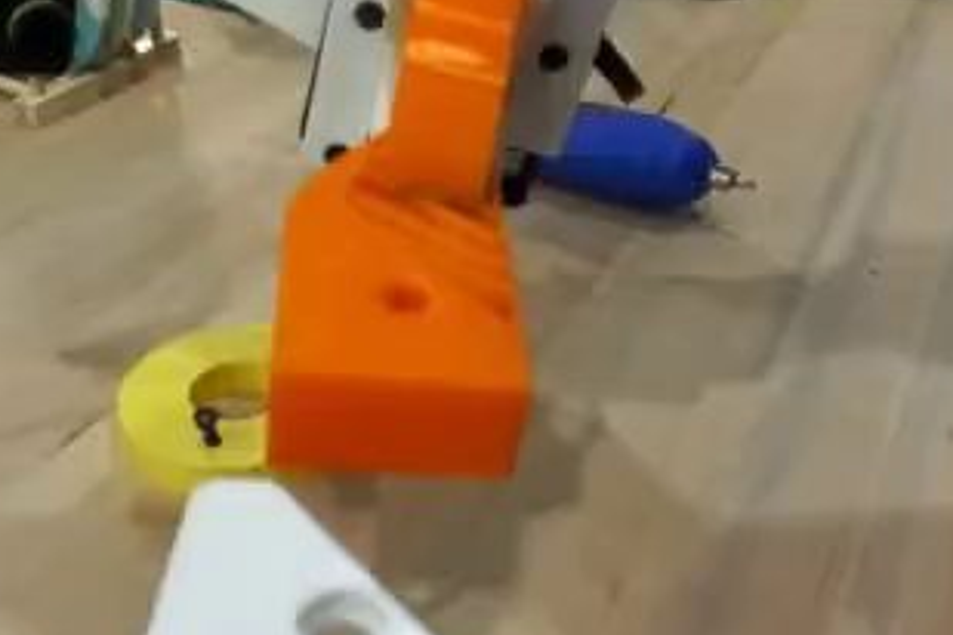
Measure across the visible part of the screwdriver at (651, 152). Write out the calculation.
Real span ~ 5.0 cm
Edges: (639, 211), (660, 115)
Span in the image = sqrt((660 - 639)**2 + (211 - 115)**2) = 98 px
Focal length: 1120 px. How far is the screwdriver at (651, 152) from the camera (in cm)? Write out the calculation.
Distance = focal length * real span / span in the image = 1120 * 5.0 / 98 = 57.1 cm
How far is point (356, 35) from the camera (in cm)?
28.0
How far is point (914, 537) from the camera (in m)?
0.399
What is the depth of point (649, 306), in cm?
51.3
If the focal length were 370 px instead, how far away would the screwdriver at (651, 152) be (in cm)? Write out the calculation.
Distance = focal length * real span / span in the image = 370 * 5.0 / 98 = 18.9 cm
